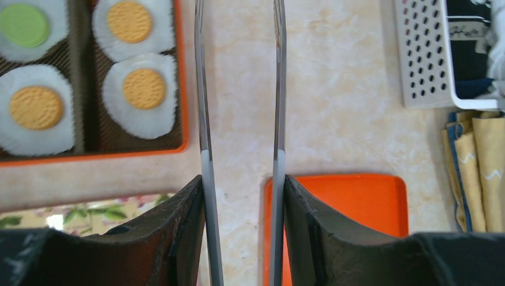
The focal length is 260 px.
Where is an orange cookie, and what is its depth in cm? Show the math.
Position in the image: (36, 105)
Edge pixels: (36, 86), (36, 129)
Size in pixels = 129 - 86 = 43 px
Physical size ~ 4.8 cm
Distance = focal length * physical size / size in pixels = 260 * 4.8 / 43 = 29.0 cm
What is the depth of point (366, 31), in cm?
37.2
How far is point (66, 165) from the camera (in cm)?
29.4
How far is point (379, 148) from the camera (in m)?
0.368
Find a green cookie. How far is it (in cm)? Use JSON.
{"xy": [25, 28], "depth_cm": 28.2}
